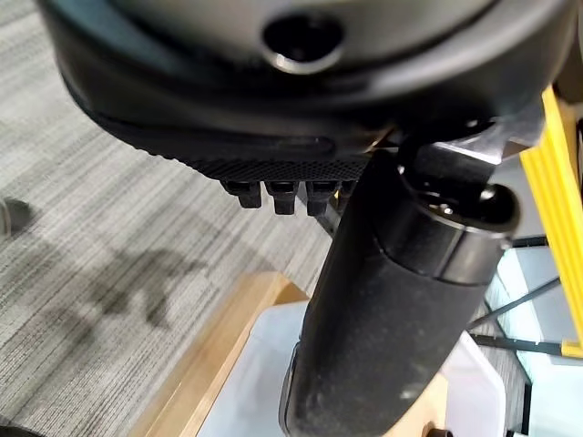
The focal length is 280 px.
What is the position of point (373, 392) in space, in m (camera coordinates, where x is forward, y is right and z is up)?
(0.087, 0.020, -0.051)

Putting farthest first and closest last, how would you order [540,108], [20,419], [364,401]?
[20,419], [364,401], [540,108]

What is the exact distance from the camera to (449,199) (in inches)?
2.59

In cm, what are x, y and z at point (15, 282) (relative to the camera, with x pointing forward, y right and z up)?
(45.9, -49.6, -9.2)

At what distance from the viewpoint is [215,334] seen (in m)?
0.62

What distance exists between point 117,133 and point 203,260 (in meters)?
0.64

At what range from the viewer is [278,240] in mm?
803

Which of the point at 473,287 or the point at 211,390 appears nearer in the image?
the point at 473,287

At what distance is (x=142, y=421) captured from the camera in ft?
1.81

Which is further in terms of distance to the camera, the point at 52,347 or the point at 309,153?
the point at 52,347

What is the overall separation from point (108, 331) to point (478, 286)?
66.1 cm

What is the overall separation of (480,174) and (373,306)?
41 mm

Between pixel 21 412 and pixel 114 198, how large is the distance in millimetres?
400

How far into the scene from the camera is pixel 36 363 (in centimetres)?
46.6

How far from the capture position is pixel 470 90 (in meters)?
0.05

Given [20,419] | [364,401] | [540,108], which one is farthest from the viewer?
[20,419]

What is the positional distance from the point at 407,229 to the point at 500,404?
65.8 centimetres

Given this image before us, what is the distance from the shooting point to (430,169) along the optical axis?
6.4 centimetres

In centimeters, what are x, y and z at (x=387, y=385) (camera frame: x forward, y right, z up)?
(8.5, 2.4, -4.8)

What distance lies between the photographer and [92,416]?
506 millimetres

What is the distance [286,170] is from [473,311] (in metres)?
0.07

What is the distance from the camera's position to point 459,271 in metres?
0.06

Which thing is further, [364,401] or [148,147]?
[364,401]
